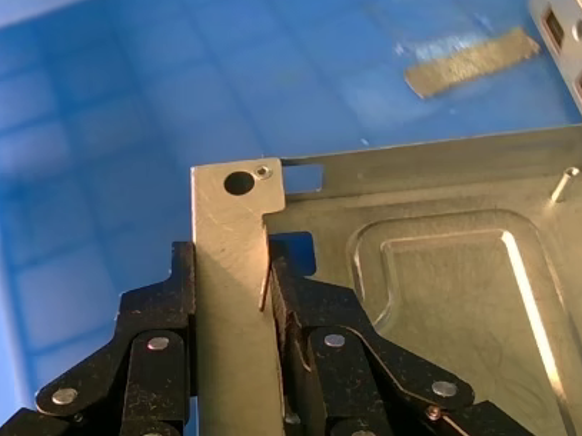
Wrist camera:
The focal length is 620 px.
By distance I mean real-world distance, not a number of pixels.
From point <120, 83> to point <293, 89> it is 8.8 centimetres.
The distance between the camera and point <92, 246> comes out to 25.3 centimetres.
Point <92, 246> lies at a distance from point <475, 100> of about 18.3 centimetres.
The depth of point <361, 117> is 29.6 centimetres.
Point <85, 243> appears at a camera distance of 25.3 centimetres.
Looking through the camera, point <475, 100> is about 30.0 centimetres away.
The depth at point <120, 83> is 31.3 centimetres.
